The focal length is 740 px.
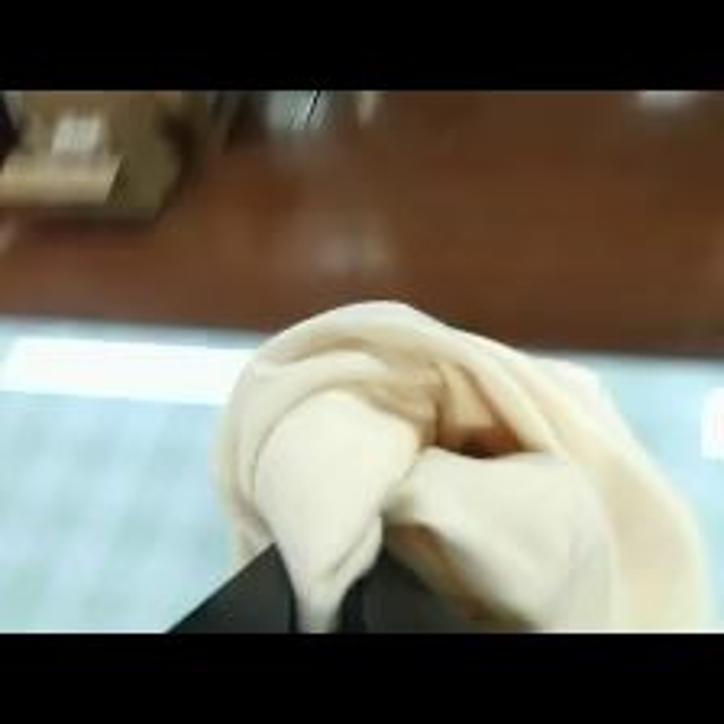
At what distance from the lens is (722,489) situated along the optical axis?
0.521 meters
